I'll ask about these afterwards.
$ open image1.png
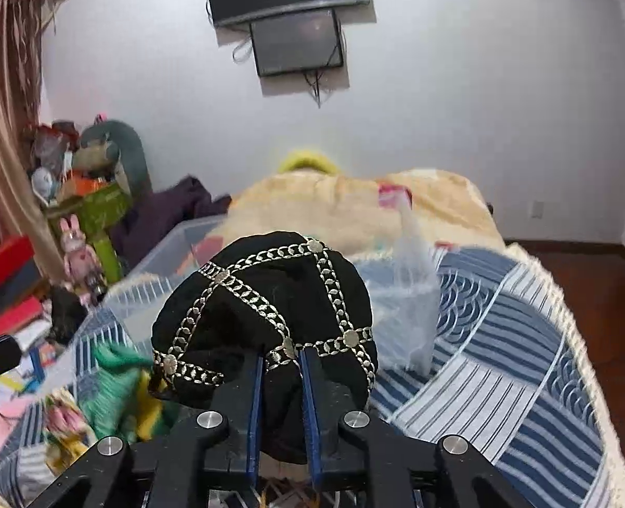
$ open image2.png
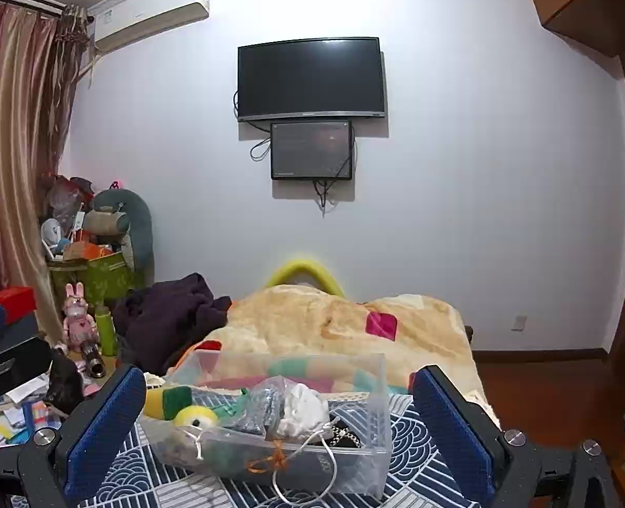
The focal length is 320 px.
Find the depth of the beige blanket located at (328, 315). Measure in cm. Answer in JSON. {"estimate_cm": 85.4}
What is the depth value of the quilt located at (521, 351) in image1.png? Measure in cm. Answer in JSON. {"estimate_cm": 19.0}
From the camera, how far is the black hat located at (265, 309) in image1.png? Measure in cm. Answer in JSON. {"estimate_cm": 11.8}
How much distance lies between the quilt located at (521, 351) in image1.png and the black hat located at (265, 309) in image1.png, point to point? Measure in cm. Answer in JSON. {"estimate_cm": 19.1}
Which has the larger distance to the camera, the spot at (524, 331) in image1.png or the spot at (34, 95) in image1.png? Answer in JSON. {"estimate": "spot at (34, 95) in image1.png"}
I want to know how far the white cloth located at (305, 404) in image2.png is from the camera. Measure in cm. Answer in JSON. {"estimate_cm": 28.3}
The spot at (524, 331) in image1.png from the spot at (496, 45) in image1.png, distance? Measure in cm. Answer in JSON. {"estimate_cm": 159.2}
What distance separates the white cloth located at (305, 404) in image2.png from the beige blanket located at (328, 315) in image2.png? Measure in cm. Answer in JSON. {"estimate_cm": 57.4}
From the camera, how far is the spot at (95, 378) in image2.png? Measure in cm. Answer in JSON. {"estimate_cm": 78.0}
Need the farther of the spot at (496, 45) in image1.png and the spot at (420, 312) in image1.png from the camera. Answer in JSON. {"estimate": "spot at (496, 45) in image1.png"}
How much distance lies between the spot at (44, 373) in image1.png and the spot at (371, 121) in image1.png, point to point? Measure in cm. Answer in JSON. {"estimate_cm": 156.1}
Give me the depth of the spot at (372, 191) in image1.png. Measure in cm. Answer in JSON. {"estimate_cm": 76.7}
